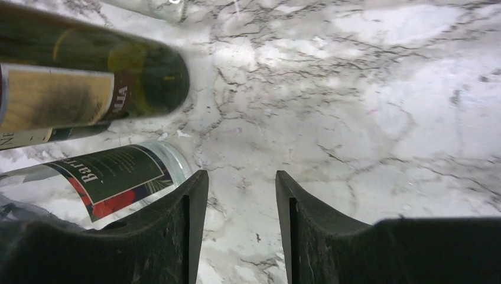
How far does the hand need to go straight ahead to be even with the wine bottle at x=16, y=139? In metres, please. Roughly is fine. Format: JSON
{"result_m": 0.07}

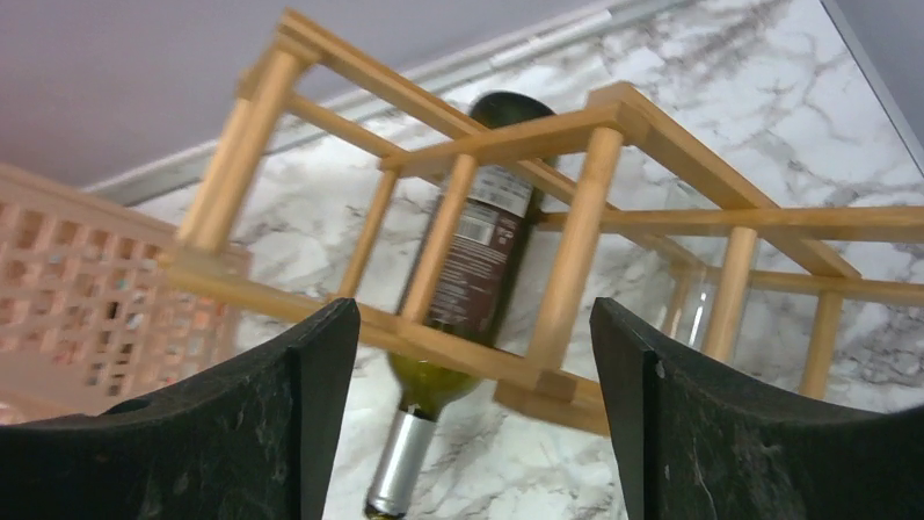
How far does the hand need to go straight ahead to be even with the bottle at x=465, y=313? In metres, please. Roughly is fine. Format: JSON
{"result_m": 0.09}

